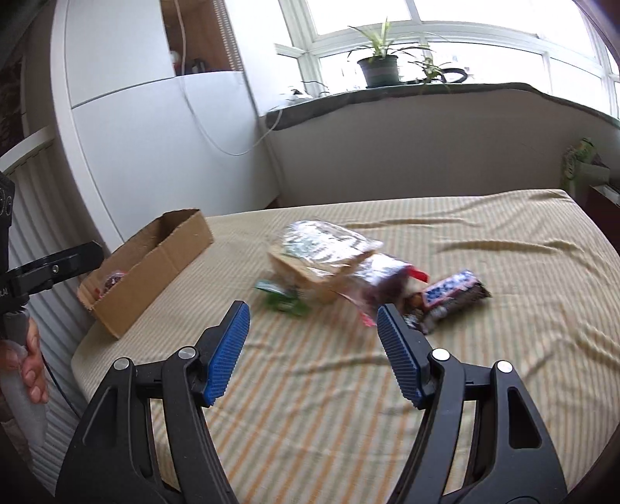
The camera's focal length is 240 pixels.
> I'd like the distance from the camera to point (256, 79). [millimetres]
728 mm
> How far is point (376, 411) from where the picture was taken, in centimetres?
12 cm
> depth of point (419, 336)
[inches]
3 in
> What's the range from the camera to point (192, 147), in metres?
0.54 m
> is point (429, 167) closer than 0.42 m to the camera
No
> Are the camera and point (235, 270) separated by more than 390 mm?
No
